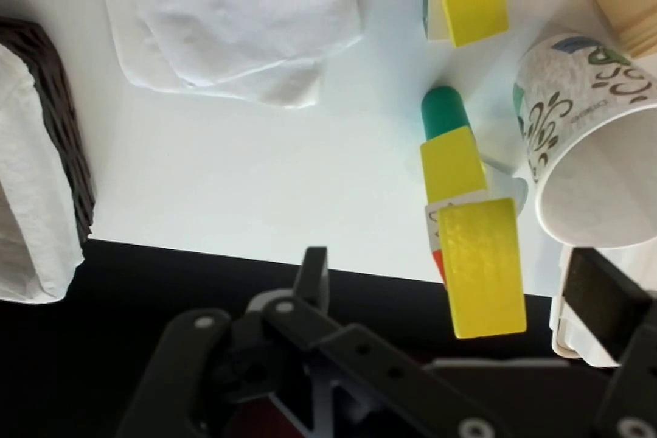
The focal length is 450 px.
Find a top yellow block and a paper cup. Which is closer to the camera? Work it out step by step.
Top yellow block: at (483, 271), depth ~ 17.8 cm
Paper cup: at (632, 170), depth ~ 25.7 cm
Depths: 17.8 < 25.7
Closer to the camera: top yellow block
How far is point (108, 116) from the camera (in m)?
0.314
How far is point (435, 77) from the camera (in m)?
0.294
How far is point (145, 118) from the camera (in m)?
0.315
